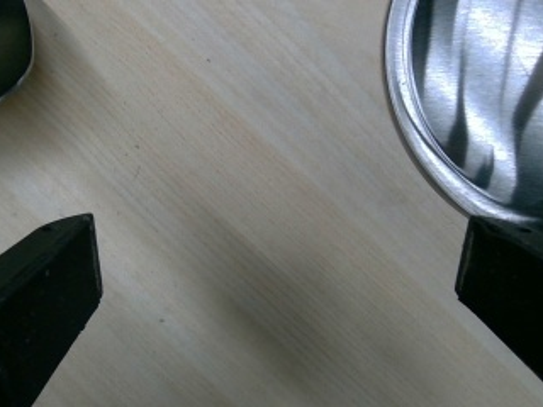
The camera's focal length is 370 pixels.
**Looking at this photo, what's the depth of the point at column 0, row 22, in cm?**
11.9 cm

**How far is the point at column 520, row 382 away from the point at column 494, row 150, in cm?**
9.2 cm

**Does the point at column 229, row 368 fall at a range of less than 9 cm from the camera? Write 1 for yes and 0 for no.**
0

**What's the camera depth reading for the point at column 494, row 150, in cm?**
14.7 cm

